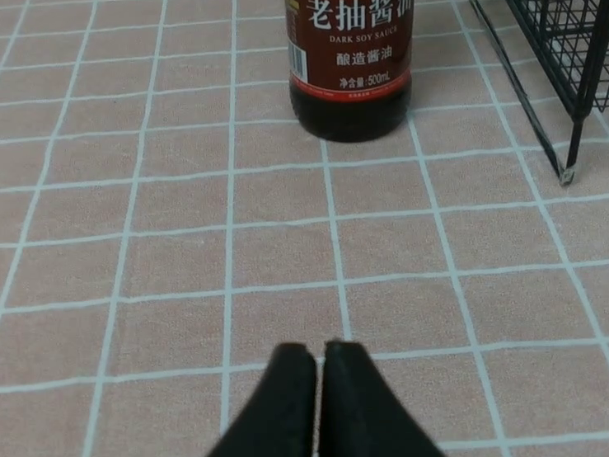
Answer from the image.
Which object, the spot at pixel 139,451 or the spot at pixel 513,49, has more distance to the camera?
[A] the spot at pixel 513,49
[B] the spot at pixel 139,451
[A]
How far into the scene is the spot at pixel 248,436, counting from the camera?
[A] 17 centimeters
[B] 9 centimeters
[B]
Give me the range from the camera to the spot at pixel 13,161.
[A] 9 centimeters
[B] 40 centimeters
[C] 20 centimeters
[B]
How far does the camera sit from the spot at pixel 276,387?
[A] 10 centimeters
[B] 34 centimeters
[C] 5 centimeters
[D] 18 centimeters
[A]
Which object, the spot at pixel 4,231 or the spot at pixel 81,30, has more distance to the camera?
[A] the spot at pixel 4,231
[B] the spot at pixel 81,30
[B]
